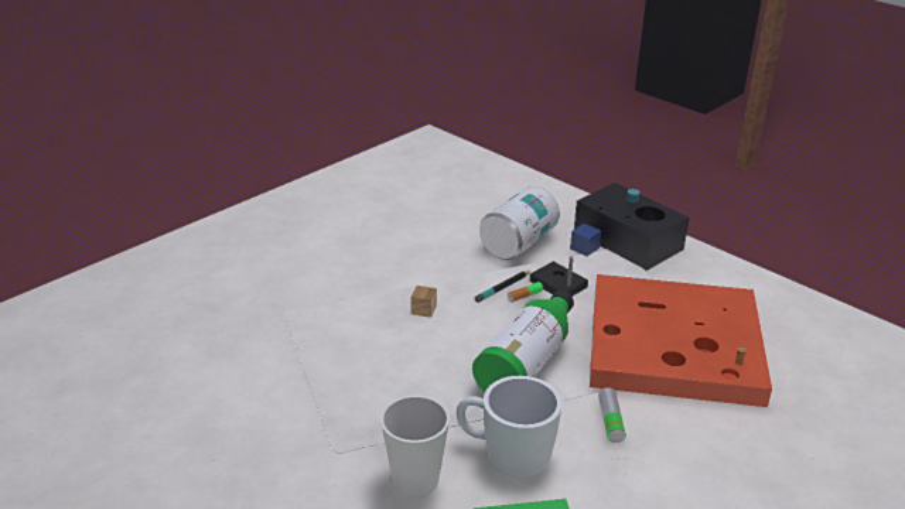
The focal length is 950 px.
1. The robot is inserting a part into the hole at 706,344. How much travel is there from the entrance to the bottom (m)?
Approx. 0.019 metres.
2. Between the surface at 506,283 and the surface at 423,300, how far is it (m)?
Approx. 0.133 metres.
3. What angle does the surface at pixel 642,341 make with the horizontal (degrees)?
Approx. 0 degrees.
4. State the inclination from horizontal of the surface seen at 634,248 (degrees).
Approx. 90 degrees.
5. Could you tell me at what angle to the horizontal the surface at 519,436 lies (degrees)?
Approx. 88 degrees.
